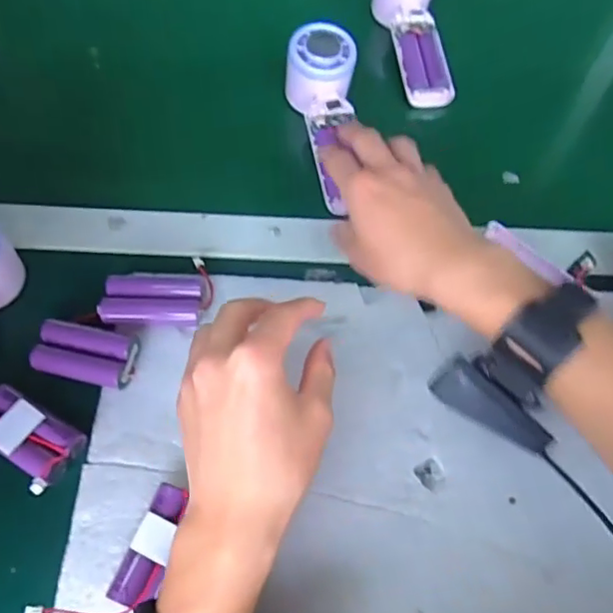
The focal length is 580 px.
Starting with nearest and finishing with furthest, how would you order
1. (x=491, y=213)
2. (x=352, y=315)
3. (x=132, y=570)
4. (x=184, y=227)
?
(x=132, y=570), (x=352, y=315), (x=184, y=227), (x=491, y=213)

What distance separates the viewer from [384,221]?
1.153ft

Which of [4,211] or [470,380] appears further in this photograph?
[4,211]

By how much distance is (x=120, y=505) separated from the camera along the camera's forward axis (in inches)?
13.12

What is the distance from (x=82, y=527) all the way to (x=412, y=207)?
0.887ft

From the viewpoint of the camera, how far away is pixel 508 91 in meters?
0.828

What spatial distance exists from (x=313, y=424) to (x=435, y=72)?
1.263ft

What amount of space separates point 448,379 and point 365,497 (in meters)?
0.087

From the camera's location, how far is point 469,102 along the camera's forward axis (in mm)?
827

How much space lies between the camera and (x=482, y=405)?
0.333m

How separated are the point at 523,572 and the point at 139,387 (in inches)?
10.09

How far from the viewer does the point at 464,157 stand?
2.877 ft

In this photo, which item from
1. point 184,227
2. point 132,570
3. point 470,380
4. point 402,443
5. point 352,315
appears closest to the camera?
point 132,570

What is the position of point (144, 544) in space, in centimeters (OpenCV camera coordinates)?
(-8.8, 12.8, 30.4)

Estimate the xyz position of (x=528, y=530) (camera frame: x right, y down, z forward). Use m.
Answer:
(0.132, 0.134, 0.346)

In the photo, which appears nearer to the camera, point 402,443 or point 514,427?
point 514,427

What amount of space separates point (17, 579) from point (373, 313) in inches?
10.90

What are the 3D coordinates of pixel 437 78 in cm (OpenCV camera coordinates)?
(11.8, -20.6, 53.8)

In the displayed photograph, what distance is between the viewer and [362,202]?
1.180ft

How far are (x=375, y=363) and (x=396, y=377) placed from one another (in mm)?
17

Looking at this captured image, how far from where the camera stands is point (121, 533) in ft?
1.069

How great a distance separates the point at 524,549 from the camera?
1.120 ft

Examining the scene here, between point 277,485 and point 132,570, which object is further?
point 132,570
